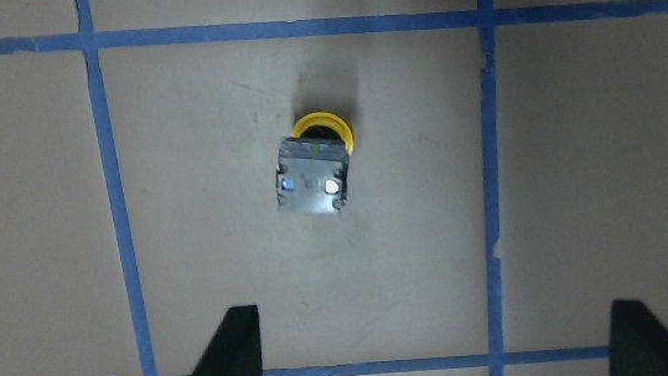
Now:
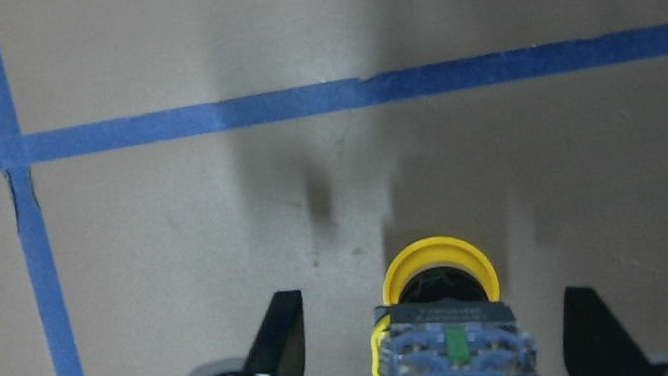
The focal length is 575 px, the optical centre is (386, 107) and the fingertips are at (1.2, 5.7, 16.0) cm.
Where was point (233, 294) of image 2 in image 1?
[208, 133]
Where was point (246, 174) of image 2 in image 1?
[220, 67]
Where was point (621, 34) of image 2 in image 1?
[429, 14]
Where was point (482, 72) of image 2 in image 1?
[354, 26]
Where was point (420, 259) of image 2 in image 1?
[314, 124]
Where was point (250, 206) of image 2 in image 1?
[221, 85]
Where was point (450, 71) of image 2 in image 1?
[336, 23]
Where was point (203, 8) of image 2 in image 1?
out of view
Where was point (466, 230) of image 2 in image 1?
[337, 108]
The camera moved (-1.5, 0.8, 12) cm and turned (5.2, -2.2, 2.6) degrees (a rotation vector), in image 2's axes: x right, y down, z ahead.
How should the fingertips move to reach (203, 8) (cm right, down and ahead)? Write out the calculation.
Same point in image 1: out of view, so can't triangulate
Depth by eye ≈ 18.8 cm
Right of the camera = (x − centre x) × depth ÷ focal length = (203 − 386) × 18.8 ÷ 575 = -6.0 cm
Down from the camera = (y − centre y) × depth ÷ focal length = (8 − 107) × 18.8 ÷ 575 = -3.2 cm
Offset = (right, down, depth) − fingertips = (-6.0, -3.2, 18.8) − (1.2, 5.7, 16.0) = (-7.2, -8.9, 2.8) cm
Between the fingers? no
